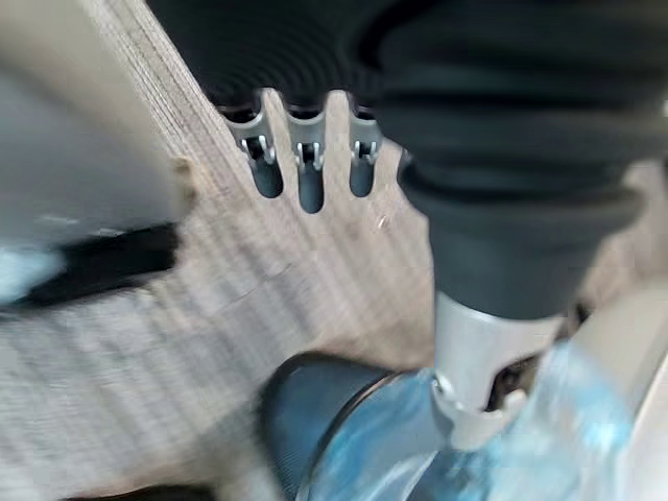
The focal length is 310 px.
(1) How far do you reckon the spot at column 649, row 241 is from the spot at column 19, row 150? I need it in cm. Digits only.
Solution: 155.7
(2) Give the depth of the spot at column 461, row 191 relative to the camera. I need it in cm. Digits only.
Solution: 5.2
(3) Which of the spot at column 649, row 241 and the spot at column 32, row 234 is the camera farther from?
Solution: spot at column 649, row 241
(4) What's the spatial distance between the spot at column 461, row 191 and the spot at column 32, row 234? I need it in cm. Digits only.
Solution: 20.9
